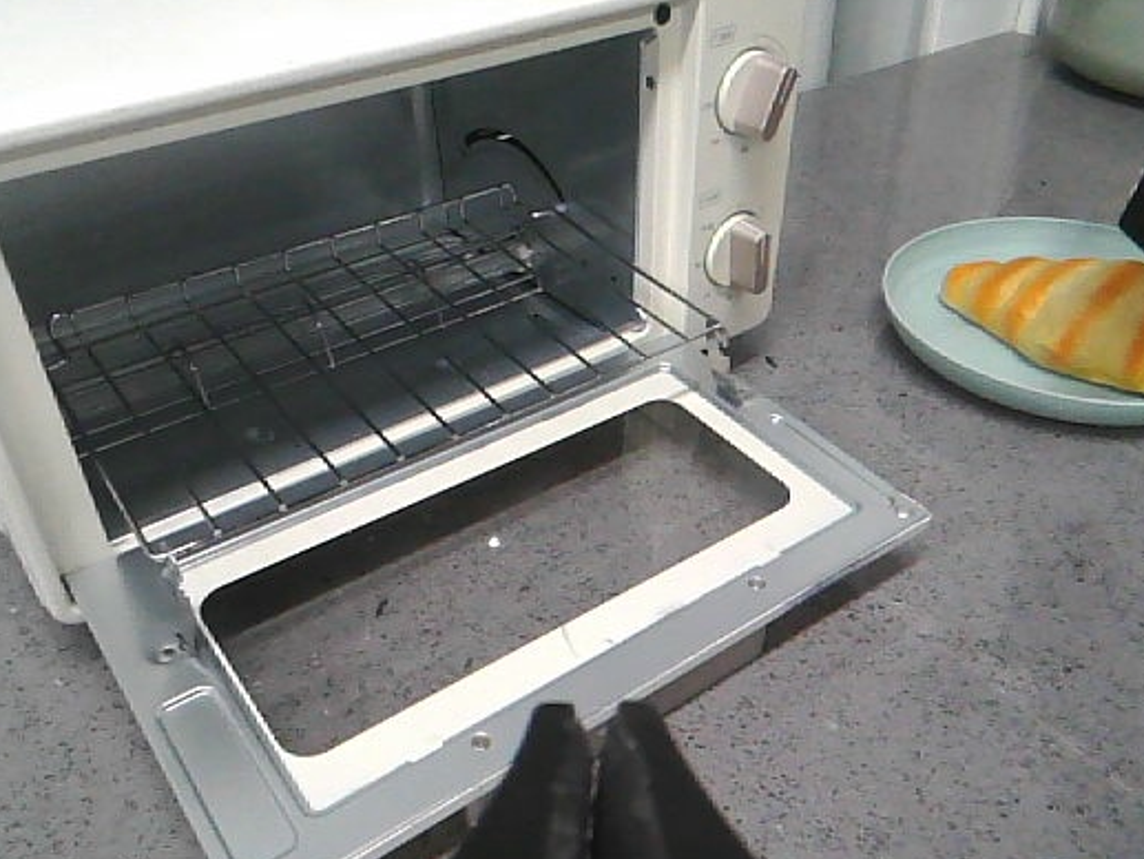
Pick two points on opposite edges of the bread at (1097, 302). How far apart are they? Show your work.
Physical size ≈ 6.5 cm
Endpoints: (1079, 378), (1108, 259)
Apparent size = √((1108 - 1079)² + (378 - 259)²) = 122 px
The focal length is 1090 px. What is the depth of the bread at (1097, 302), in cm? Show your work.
Depth = focal length · physical size / apparent size = 1090 · 6.5 / 122 = 58.1 cm
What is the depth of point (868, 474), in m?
0.451
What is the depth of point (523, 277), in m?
0.582
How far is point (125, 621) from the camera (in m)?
0.379
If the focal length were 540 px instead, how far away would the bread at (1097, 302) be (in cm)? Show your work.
Depth = focal length · physical size / apparent size = 540 · 6.5 / 122 = 28.8 cm
